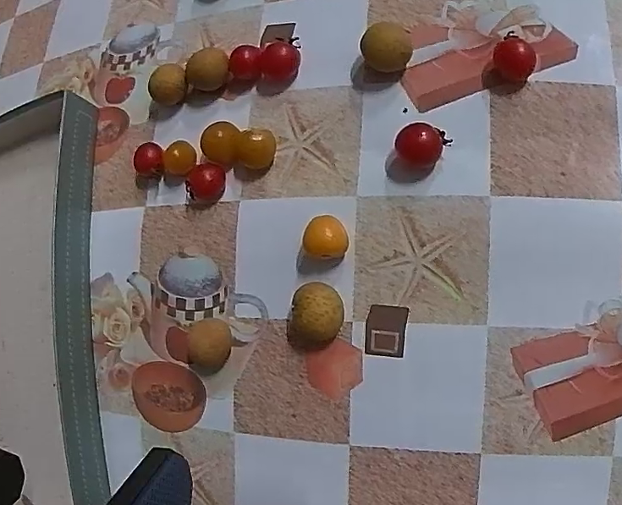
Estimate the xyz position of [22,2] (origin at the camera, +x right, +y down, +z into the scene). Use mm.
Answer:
(-280, -236, 394)

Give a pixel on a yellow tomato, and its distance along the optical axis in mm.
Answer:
[325, 238], 247 mm

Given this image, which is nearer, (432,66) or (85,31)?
(432,66)

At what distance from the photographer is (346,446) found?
252 millimetres

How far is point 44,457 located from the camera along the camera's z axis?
31.2 centimetres

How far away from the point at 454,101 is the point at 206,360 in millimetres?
184

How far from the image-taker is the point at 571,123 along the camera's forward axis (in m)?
0.233

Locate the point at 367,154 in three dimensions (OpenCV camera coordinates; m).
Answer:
(0.028, -0.051, 0.266)

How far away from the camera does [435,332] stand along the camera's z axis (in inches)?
9.62

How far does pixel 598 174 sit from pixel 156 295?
0.251 metres

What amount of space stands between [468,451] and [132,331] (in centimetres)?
20.5

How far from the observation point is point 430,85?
0.259 meters

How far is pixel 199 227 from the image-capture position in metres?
0.293

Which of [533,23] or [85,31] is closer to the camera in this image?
[533,23]

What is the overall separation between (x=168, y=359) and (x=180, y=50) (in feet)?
0.634

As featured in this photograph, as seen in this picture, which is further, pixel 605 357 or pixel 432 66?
pixel 432 66

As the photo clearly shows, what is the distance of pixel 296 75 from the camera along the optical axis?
286mm

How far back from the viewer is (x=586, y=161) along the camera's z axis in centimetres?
22.8
